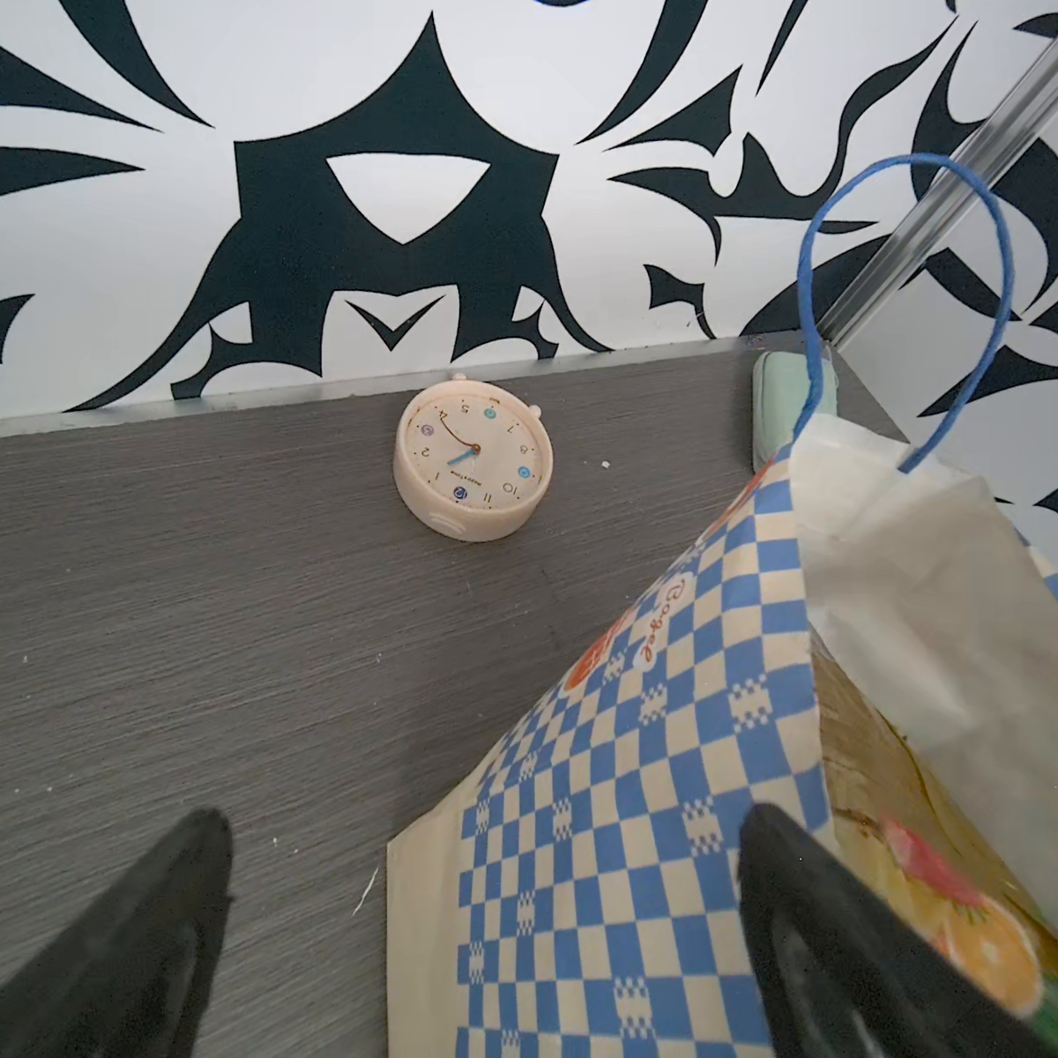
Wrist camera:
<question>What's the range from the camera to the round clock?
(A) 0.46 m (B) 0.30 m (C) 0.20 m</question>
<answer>A</answer>
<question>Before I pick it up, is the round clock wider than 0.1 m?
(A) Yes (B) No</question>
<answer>A</answer>
